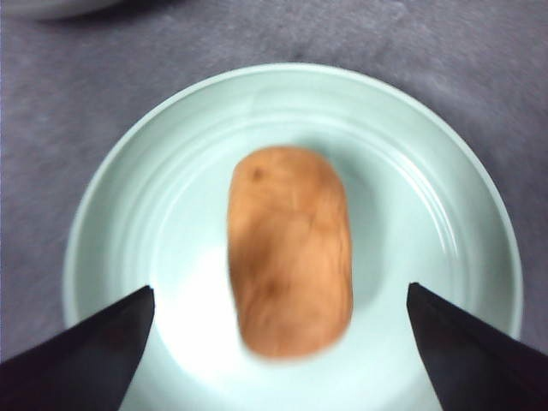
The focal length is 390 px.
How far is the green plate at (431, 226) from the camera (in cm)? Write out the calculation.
True span ≈ 19.5 cm
Edge pixels: (70, 237), (514, 237)
Span in the image = 514 − 70 = 444 px
Distance from the camera = focal length × true span / span in the image = 390 × 19.5 / 444 = 17.1 cm
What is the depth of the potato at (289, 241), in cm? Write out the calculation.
True span ≈ 8.3 cm
Edge pixels: (286, 146), (293, 356)
Span in the image = √((293 − 286)² + (356 − 146)²) = 210 px
Distance from the camera = focal length × true span / span in the image = 390 × 8.3 / 210 = 15.4 cm
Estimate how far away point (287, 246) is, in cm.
14.2
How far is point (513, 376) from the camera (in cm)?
7.6
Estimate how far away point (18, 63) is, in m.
0.224
